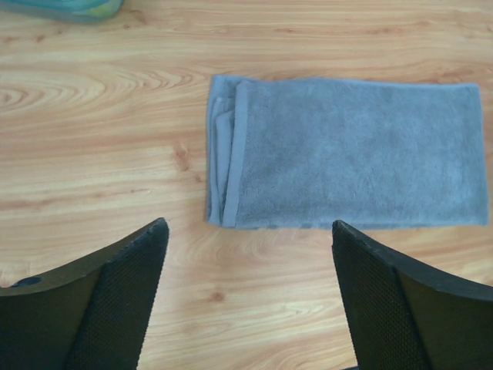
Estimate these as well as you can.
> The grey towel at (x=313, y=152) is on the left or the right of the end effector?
Right
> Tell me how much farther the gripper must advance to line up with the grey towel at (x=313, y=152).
About 0.193m
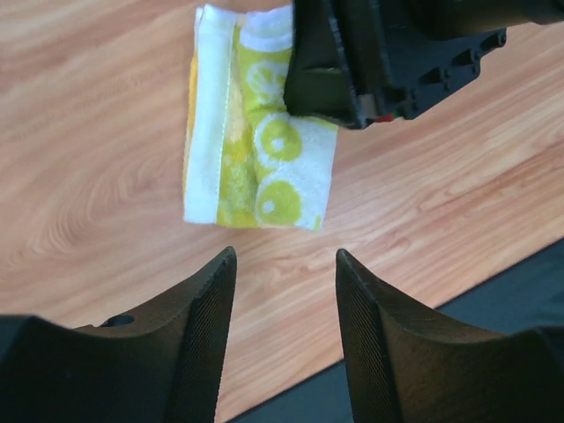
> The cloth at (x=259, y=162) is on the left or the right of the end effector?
Left
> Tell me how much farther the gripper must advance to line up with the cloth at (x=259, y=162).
About 0.064m
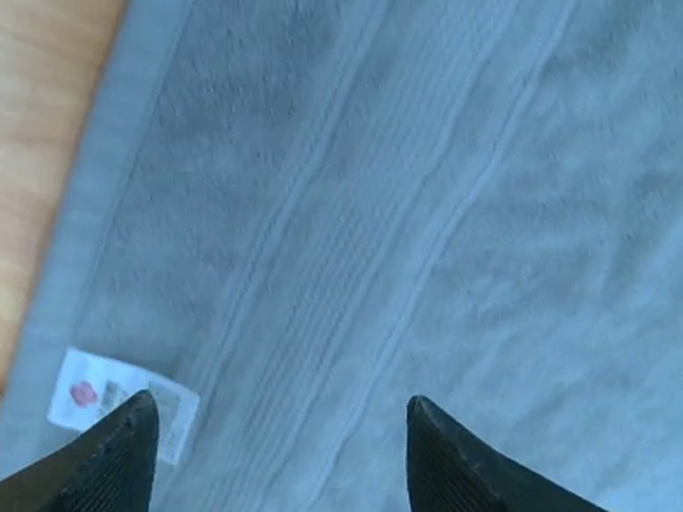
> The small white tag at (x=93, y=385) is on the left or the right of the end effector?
Left
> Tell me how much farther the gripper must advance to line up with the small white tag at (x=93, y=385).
About 0.059m
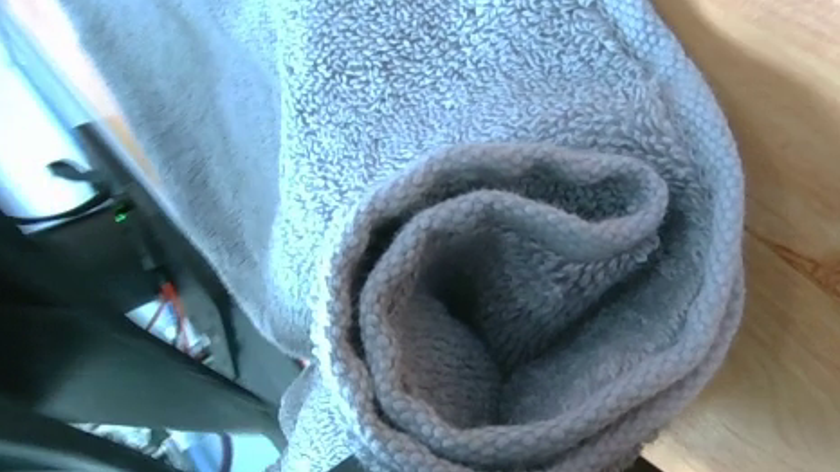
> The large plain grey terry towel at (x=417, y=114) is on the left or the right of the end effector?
Left
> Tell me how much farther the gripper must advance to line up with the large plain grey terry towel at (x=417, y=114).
About 0.024m
